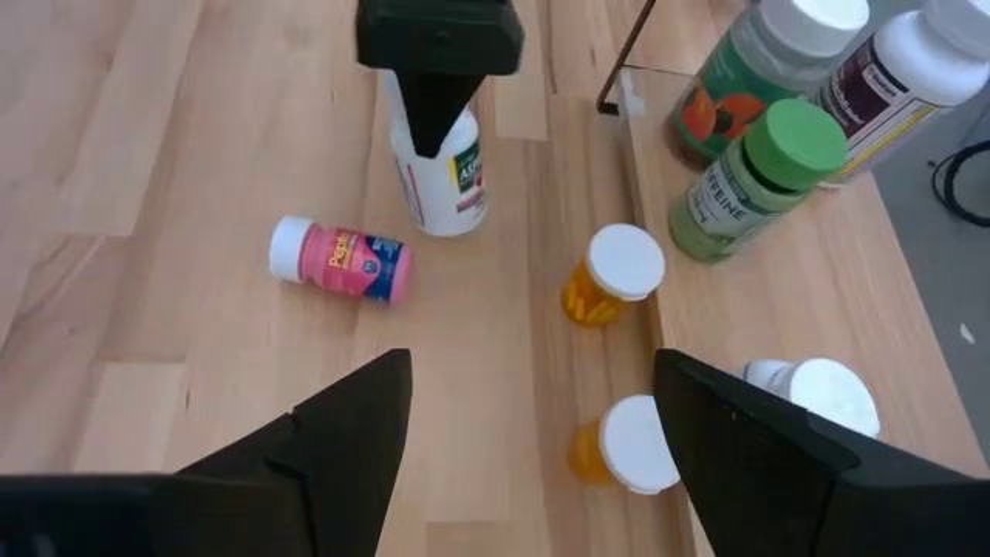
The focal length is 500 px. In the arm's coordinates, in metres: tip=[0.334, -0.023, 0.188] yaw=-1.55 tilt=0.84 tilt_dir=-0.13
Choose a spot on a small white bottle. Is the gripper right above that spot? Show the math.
Small white bottle: at (916, 70)
Spot straight below the gripper: (452, 469)
Gap right in the picture ≈ 0.237 m
Gap up in the picture ≈ 0.197 m
Picture right, in the arm's axes = (cos(yaw), sin(yaw)) = (cos(-1.55), sin(-1.55)) = (0.021, -1.000)
Picture up, in the arm's axes = (-sin(yaw), cos(yaw)) = (1.000, 0.021)
Move = gap right × picture right + gap up × picture up = 0.237 × (0.021, -1.000) + 0.197 × (1.000, 0.021) = (0.202, -0.233) m
New position = tip + move = (0.334, -0.023) + (0.202, -0.233) = (0.536, -0.256) m
Length of the move = √(0.202² + (-0.233)²) = 0.308 m
Lined up (within 0.02 m)? 0.308 ≥ 0.02, so no
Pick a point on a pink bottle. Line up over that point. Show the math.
Pink bottle: at (356, 263)
Spot straight below the gripper: (452, 469)
Gap right in the picture ≈ -0.062 m
Gap up in the picture ≈ 0.104 m
Picture right, in the arm's axes = (cos(yaw), sin(yaw)) = (cos(-1.55), sin(-1.55)) = (0.021, -1.000)
Picture up, in the arm's axes = (-sin(yaw), cos(yaw)) = (1.000, 0.021)
Move = gap right × picture right + gap up × picture up = -0.062 × (0.021, -1.000) + 0.104 × (1.000, 0.021) = (0.103, 0.064) m
New position = tip + move = (0.334, -0.023) + (0.103, 0.064) = (0.437, 0.041) m
Length of the move = √(0.103² + 0.064²) = 0.121 m
Already lined up (within 0.02 m)? 0.121 ≥ 0.02, so no
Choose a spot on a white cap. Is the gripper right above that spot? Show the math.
White cap: at (627, 265)
Spot straight below the gripper: (452, 469)
Gap right in the picture ≈ 0.088 m
Gap up in the picture ≈ 0.102 m
Picture right, in the arm's axes = (cos(yaw), sin(yaw)) = (cos(-1.55), sin(-1.55)) = (0.021, -1.000)
Picture up, in the arm's axes = (-sin(yaw), cos(yaw)) = (1.000, 0.021)
Move = gap right × picture right + gap up × picture up = 0.088 × (0.021, -1.000) + 0.102 × (1.000, 0.021) = (0.104, -0.086) m
New position = tip + move = (0.334, -0.023) + (0.104, -0.086) = (0.438, -0.109) m
Length of the move = √(0.104² + (-0.086)²) = 0.135 m
Lined up (within 0.02 m)? 0.135 ≥ 0.02, so no
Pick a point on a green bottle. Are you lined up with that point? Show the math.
Green bottle: at (761, 178)
Spot straight below the gripper: (452, 469)
Gap right in the picture ≈ 0.139 m
Gap up in the picture ≈ 0.126 m
Picture right, in the arm's axes = (cos(yaw), sin(yaw)) = (cos(-1.55), sin(-1.55)) = (0.021, -1.000)
Picture up, in the arm's axes = (-sin(yaw), cos(yaw)) = (1.000, 0.021)
Move = gap right × picture right + gap up × picture up = 0.139 × (0.021, -1.000) + 0.126 × (1.000, 0.021) = (0.129, -0.136) m
New position = tip + move = (0.334, -0.023) + (0.129, -0.136) = (0.463, -0.159) m
Length of the move = √(0.129² + (-0.136)²) = 0.187 m
Lined up (within 0.02 m)? 0.187 ≥ 0.02, so no
